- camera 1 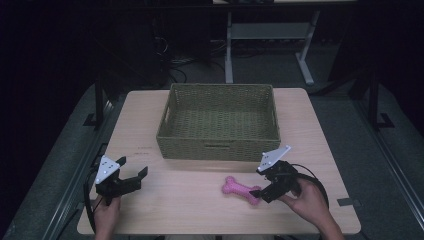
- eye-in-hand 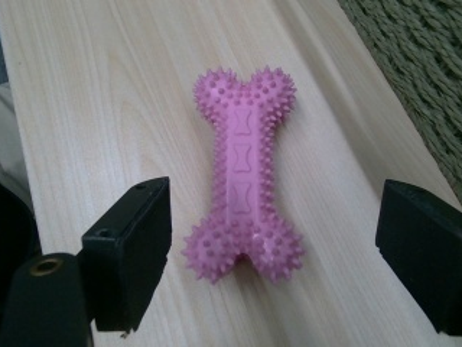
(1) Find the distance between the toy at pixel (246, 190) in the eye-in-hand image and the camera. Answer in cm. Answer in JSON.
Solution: {"estimate_cm": 15.3}
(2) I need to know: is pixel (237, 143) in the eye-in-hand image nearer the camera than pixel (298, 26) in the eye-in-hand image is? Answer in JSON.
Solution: {"estimate": true}
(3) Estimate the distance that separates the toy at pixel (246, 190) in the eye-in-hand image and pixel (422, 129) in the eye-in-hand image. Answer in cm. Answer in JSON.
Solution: {"estimate_cm": 11.5}
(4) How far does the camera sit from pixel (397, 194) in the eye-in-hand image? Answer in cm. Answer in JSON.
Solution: {"estimate_cm": 8.8}
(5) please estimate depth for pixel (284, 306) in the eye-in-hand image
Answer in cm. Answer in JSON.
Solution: {"estimate_cm": 16.0}
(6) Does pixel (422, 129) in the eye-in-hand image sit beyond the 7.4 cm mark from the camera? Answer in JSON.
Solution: {"estimate": true}
